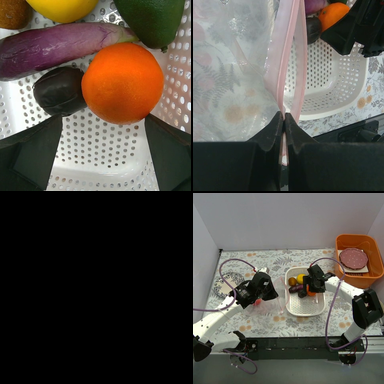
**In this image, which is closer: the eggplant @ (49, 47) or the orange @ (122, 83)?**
the orange

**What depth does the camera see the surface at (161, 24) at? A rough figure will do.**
5 inches

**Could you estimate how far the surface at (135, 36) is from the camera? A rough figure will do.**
6 inches

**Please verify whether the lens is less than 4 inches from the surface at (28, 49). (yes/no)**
no

